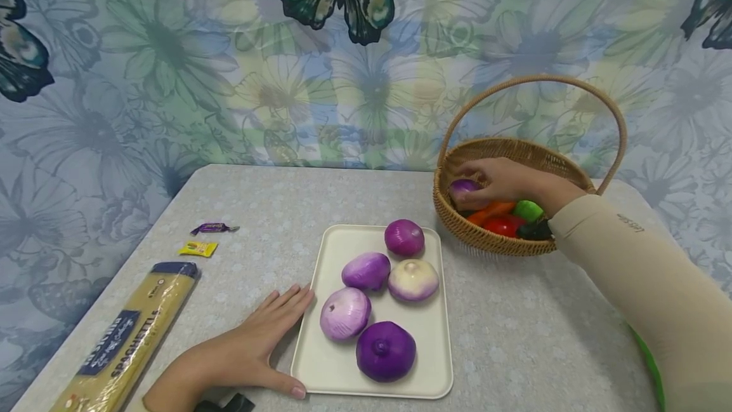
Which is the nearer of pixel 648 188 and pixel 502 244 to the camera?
pixel 502 244

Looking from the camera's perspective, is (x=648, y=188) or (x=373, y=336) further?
(x=648, y=188)

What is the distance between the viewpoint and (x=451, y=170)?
58.1 cm

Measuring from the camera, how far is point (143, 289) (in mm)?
478

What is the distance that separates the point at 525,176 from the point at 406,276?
234mm

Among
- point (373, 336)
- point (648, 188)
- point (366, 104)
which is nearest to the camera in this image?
point (373, 336)

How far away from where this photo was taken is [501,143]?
1.960 feet

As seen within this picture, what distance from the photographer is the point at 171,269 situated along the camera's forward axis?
1.657ft

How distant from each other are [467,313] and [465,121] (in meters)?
0.399

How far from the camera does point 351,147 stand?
0.692 metres

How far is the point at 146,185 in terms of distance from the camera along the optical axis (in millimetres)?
588

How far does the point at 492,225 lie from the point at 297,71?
454 millimetres

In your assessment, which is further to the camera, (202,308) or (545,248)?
(202,308)

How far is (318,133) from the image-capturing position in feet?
2.175

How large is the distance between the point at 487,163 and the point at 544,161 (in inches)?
7.12

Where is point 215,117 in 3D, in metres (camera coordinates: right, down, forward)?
(-0.297, -0.195, 0.626)

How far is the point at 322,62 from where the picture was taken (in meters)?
0.541

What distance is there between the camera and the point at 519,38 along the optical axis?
0.457 m

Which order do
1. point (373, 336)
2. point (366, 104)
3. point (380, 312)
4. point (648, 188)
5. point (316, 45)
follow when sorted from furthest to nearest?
1. point (648, 188)
2. point (366, 104)
3. point (316, 45)
4. point (380, 312)
5. point (373, 336)

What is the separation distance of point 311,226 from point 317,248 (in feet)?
0.204

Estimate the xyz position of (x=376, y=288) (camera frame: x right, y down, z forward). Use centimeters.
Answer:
(1.7, 13.8, 45.5)

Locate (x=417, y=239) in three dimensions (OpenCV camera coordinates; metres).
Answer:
(0.087, 0.063, 0.504)

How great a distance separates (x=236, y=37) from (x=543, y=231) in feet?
1.842
